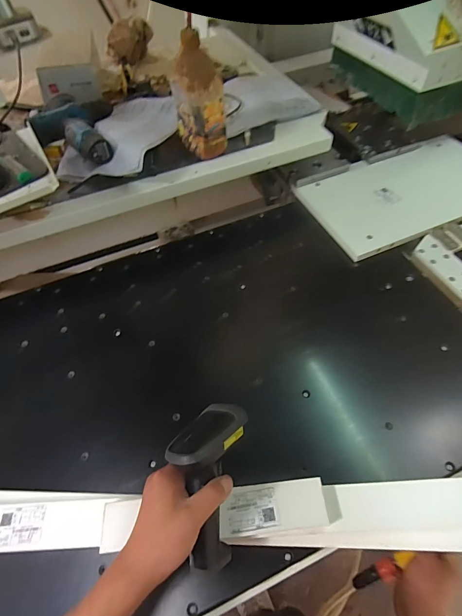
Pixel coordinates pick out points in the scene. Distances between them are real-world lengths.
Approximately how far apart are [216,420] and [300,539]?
0.574 ft

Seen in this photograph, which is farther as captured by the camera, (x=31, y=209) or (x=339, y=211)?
(x=339, y=211)

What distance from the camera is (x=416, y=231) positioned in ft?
2.32

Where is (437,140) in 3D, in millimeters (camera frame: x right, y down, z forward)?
(538, -436, 881)

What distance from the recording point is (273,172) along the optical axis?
90.8 cm

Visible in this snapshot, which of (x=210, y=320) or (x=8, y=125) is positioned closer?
(x=210, y=320)

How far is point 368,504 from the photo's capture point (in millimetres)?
412

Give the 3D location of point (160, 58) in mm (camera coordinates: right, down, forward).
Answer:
(-196, -690, 937)

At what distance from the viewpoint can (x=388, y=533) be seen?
40.2 cm

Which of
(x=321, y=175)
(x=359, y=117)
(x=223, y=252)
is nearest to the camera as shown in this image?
(x=223, y=252)

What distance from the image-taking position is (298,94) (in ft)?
2.66

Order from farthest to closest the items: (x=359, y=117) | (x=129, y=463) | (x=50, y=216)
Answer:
(x=359, y=117) > (x=50, y=216) > (x=129, y=463)

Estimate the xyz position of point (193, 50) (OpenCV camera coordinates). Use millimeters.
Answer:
(-60, -414, 544)

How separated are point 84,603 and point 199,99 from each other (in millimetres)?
681

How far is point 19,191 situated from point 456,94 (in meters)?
0.91

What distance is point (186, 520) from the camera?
33.4 cm

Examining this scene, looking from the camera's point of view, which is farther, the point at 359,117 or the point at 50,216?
the point at 359,117

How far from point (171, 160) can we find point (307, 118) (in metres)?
0.32

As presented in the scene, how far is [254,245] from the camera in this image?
722 millimetres

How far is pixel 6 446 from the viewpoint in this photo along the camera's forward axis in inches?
20.51

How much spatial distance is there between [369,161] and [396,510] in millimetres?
753

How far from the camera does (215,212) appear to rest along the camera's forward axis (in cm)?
109.5

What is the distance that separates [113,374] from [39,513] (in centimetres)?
21.1
